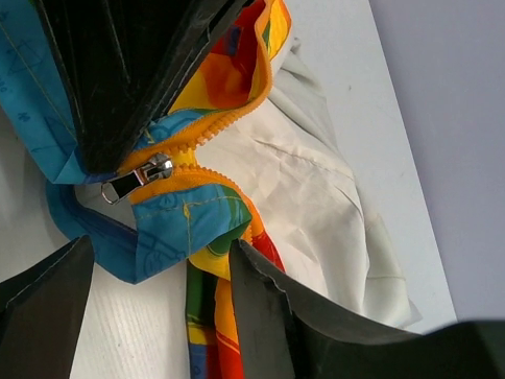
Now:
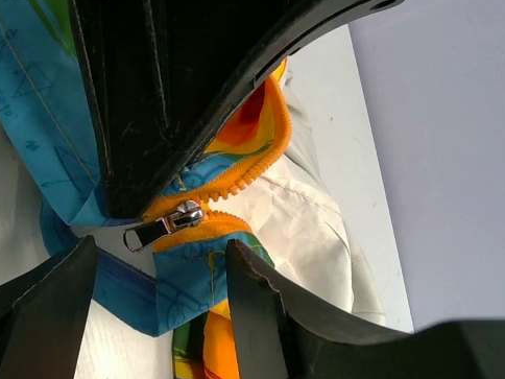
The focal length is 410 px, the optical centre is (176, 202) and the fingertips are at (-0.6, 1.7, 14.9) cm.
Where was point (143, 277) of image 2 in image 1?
[128, 231]
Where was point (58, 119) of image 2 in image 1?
[48, 92]
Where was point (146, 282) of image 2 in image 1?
[131, 235]
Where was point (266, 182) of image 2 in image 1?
[272, 149]
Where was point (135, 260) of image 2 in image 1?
[117, 214]
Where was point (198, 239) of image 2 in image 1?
[172, 191]
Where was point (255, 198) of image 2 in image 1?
[261, 166]
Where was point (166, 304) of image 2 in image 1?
[144, 252]
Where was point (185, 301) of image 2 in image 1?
[161, 248]
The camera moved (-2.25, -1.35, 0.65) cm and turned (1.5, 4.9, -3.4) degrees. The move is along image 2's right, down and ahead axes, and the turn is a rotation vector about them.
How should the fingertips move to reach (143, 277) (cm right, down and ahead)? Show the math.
Match in image 1: (128, 231)
Lens distortion: small
Without the rotation = (128, 231) rotated by (-1.5, -4.9, 3.4) degrees = (90, 238)
Shift in x = 90 - 143 = -53 px
Pixels from centre = 90 - 176 = -86 px
Depth = (focal length × move right - pixels from centre × move ahead) / shift = (410 × (-2.25) - (-86) × 0.65) / (-53) = (-922.5 - (-55.9)) / (-53) = -866.6 / (-53) = 16.4 cm
Right of the camera = (x - centre x) × depth / focal length = (143 - 176) × 16.4 / 410 = -1.3 cm
Down from the camera = (y - centre y) × depth / focal length = (277 - 202) × 16.4 / 410 = 3.0 cm
From the fingertips = (right, down, depth) - fingertips = (-1.3, 3.0, 16.4) - (-0.6, 1.7, 14.9) = (-0.7, 1.3, 1.5) cm
Between the fingers? no
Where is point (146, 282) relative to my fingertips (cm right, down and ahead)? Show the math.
Match in image 1: (131, 235)
Lens distortion: small
Without the rotation = (131, 235) rotated by (-1.5, -4.9, 3.4) degrees = (93, 243)
Shift in x = 93 - 146 = -53 px
Pixels from centre = 93 - 176 = -83 px
Depth = (focal length × move right - pixels from centre × move ahead) / shift = (410 × (-2.25) - (-83) × 0.65) / (-53) = (-922.5 - (-53.95)) / (-53) = -868.55 / (-53) = 16.4 cm
Right of the camera = (x - centre x) × depth / focal length = (146 - 176) × 16.4 / 410 = -1.2 cm
Down from the camera = (y - centre y) × depth / focal length = (282 - 202) × 16.4 / 410 = 3.2 cm
From the fingertips = (right, down, depth) - fingertips = (-1.2, 3.2, 16.4) - (-0.6, 1.7, 14.9) = (-0.6, 1.5, 1.5) cm
Between the fingers? no
